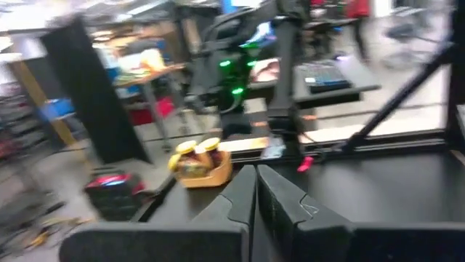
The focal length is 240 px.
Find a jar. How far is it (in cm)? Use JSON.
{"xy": [211, 144], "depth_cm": 63.4}
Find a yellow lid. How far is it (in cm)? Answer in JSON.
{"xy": [186, 146], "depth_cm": 66.3}
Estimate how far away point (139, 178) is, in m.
1.922
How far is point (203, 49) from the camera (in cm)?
41.5
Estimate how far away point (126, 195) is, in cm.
188.3
